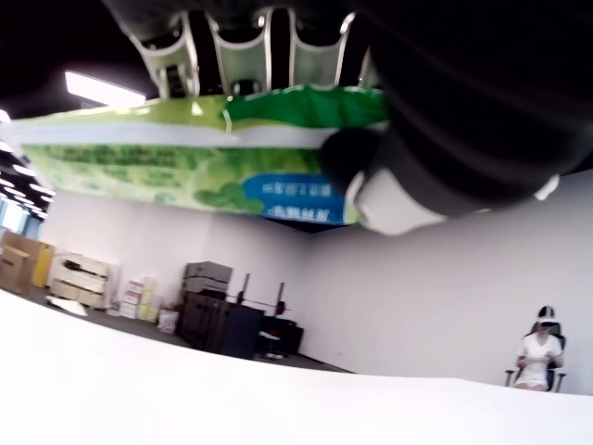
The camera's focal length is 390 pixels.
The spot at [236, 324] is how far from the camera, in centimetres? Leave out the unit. 362.1
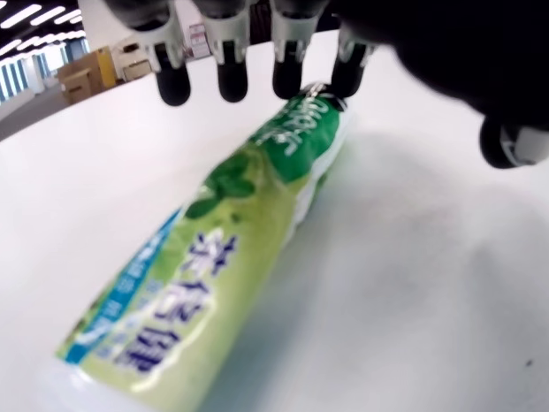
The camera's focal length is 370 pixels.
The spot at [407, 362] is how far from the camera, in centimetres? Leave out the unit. 8.8
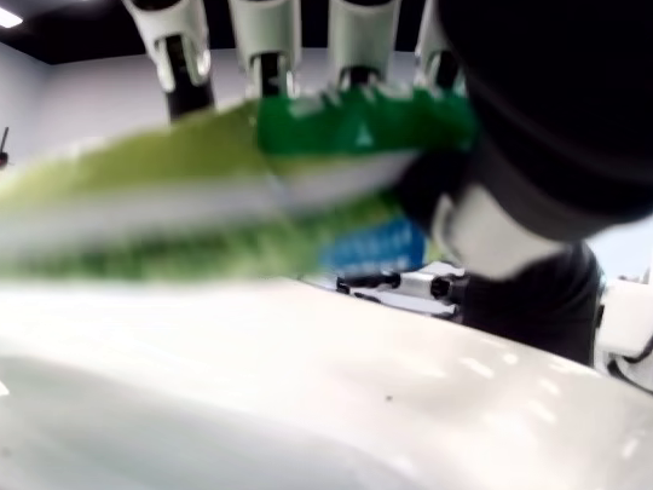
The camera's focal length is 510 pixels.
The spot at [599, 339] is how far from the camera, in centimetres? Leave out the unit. 16.7
